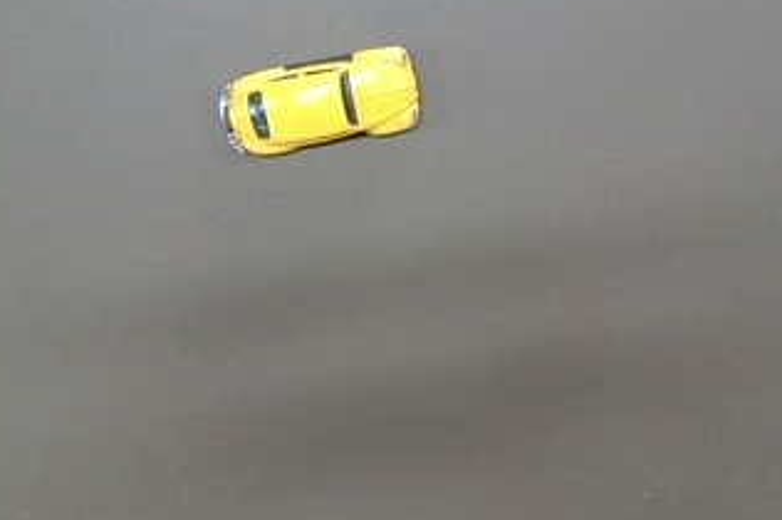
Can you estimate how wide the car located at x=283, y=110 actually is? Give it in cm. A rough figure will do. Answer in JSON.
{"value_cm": 5}
